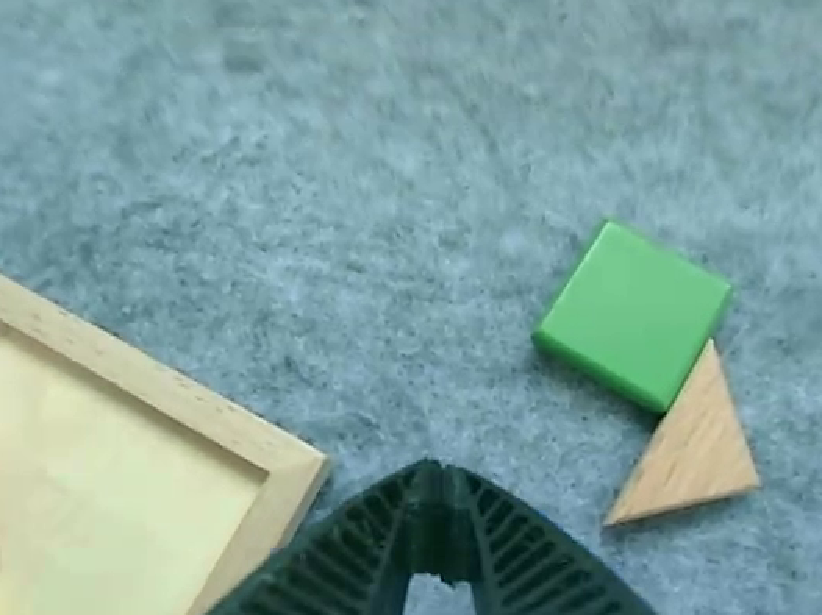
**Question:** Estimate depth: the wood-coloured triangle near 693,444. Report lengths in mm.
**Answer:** 156 mm.

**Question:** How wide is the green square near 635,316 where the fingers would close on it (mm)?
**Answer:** 34 mm.

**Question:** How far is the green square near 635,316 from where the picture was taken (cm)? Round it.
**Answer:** 16 cm.

